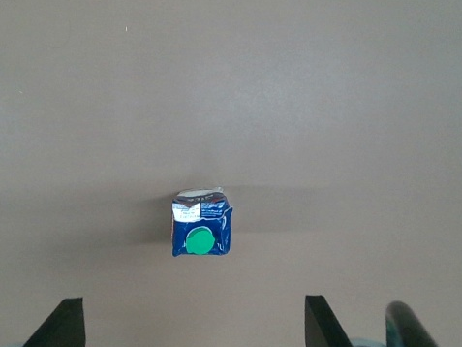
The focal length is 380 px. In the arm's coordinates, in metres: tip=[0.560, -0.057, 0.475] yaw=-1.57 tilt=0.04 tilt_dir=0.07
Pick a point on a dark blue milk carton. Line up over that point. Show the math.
Dark blue milk carton: pixel (200, 210)
Going straight down, the gripper lands at: (211, 180)
Error right in the picture: about -0.009 m
Error up in the picture: about -0.014 m
Picture right, in the arm's axes = (cos(yaw), sin(yaw)) = (cos(-1.57), sin(-1.57)) = (0.001, -1.000)
Picture up, in the arm's axes = (-sin(yaw), cos(yaw)) = (1.000, 0.001)
Move = error right * picture right + error up * picture up = -0.009 * (0.001, -1.000) + (-0.014) * (1.000, 0.001) = (-0.014, 0.009) m
Goal = tip + move = (0.560, -0.057) + (-0.014, 0.009) = (0.546, -0.048) m
Distance to move = sqrt((-0.014)^2 + 0.009^2) = 0.017 m
Lined up to begin with (within 0.02 m)? 0.017 < 0.02, so yes
